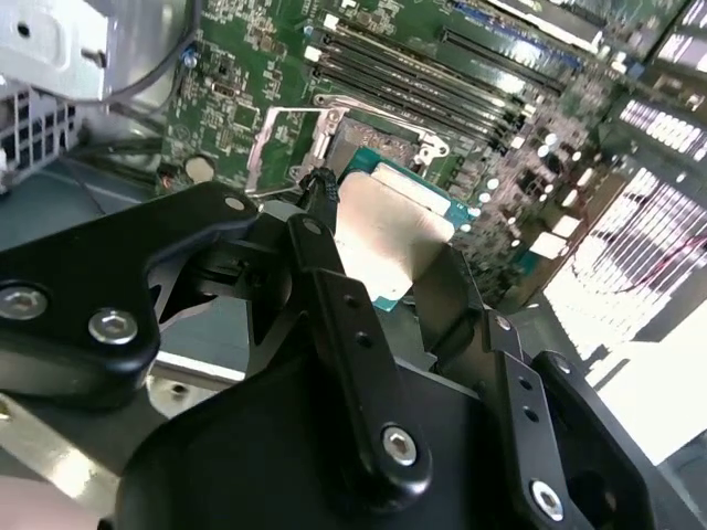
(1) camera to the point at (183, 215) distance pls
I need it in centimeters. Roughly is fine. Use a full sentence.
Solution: From where the picture was taken, the point at (183, 215) is about 9 centimeters away.
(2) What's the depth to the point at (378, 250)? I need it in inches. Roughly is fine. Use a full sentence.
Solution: The depth of the point at (378, 250) is 6 inches.
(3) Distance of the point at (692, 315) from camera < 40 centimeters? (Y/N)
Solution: Y
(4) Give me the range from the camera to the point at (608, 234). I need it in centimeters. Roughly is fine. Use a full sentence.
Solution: The point at (608, 234) is at a depth of 38 centimeters.
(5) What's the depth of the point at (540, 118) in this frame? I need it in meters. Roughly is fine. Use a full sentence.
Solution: Along the camera's viewing axis, the point at (540, 118) is 0.31 meters out.
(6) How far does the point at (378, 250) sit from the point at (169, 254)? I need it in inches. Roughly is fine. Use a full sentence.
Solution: The segment joining the point at (169, 254) and the point at (378, 250) has a length of 3 inches.
